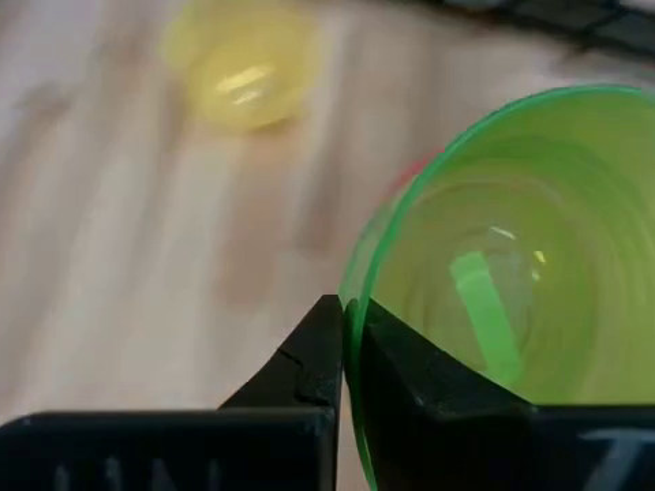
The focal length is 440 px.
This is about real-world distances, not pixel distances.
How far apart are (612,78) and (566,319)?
0.413 m

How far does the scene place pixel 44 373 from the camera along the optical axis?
0.263m

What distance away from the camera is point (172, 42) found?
1.052ft

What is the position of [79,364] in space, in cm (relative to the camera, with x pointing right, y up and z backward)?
(-15.4, -7.4, -26.9)

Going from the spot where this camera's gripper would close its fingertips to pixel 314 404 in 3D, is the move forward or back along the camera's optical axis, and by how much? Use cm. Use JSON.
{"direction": "back", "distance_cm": 5.0}

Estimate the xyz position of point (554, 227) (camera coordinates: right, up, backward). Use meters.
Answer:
(0.073, 0.006, -0.146)

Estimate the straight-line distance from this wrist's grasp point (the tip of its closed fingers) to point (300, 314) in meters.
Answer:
0.202

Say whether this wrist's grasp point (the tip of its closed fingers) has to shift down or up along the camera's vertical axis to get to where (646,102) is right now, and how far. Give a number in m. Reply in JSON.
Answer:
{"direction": "up", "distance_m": 0.056}

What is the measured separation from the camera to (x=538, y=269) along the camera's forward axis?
0.149 meters

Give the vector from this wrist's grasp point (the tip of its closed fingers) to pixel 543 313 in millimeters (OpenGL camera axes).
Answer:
(65, -4, -40)

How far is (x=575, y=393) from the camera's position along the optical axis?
0.485ft

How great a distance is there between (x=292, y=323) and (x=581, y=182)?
208mm

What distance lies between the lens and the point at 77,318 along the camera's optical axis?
0.911 feet

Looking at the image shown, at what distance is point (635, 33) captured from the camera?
1.502 feet

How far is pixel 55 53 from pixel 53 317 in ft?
0.696

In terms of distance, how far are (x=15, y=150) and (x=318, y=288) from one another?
0.781 ft

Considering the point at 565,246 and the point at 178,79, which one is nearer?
the point at 565,246

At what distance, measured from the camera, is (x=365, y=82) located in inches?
15.39

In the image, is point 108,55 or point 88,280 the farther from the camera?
point 108,55

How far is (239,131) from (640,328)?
11.39 inches

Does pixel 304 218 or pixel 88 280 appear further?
pixel 304 218

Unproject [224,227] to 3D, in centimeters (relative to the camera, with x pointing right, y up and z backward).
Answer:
(-7.5, 1.3, -31.9)

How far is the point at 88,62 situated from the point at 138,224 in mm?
148

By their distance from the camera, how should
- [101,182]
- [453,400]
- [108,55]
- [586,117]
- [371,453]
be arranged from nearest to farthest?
[453,400]
[371,453]
[586,117]
[101,182]
[108,55]

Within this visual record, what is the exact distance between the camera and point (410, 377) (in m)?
0.068

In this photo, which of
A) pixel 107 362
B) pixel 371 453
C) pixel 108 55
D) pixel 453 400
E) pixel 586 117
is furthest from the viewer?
pixel 108 55

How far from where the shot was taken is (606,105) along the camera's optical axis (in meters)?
0.121
